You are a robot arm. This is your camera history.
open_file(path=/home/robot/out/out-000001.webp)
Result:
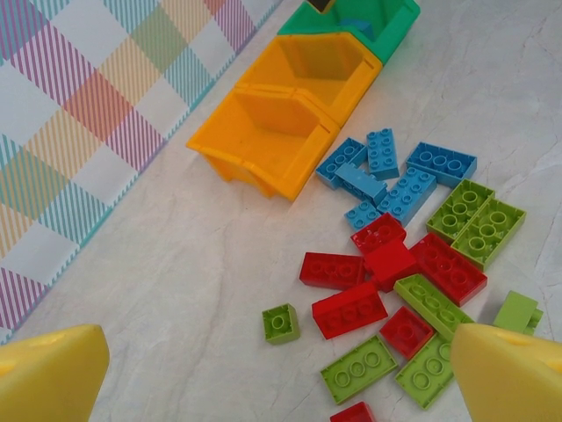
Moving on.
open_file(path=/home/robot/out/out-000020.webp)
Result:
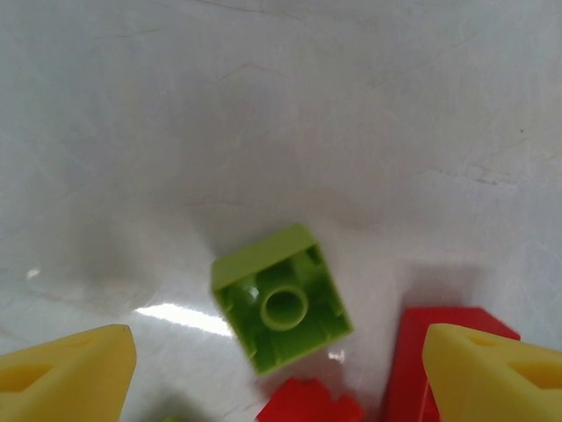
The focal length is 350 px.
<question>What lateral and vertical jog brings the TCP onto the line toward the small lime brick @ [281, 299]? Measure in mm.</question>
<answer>1mm right and 4mm up.</answer>
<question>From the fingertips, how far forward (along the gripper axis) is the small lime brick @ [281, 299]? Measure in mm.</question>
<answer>13mm.</answer>
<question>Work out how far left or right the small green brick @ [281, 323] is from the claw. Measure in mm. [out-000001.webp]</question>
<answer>5mm right.</answer>
